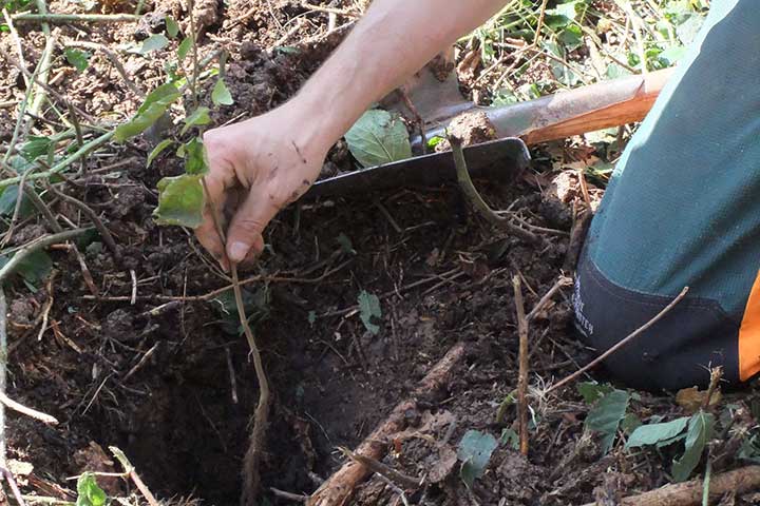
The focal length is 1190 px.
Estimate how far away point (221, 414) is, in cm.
125.2
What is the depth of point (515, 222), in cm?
127.7
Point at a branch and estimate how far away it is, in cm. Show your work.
Location: (621, 343)
Opposite edges: (546, 392), (687, 292)
Size in the image = √((687 − 546)² + (392 − 292)²) = 173 px
Real size ≈ 15.3 cm
Distance = focal length × real size / size in the image = 1190 × 15.3 / 173 = 105.2 cm
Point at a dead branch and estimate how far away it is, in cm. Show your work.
Location: (523, 365)
Opposite edges: (518, 276), (525, 453)
Size in the image = √((525 − 518)² + (453 − 276)²) = 177 px
Real size ≈ 15.1 cm
Distance = focal length × real size / size in the image = 1190 × 15.1 / 177 = 101.5 cm
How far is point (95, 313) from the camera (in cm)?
117.3
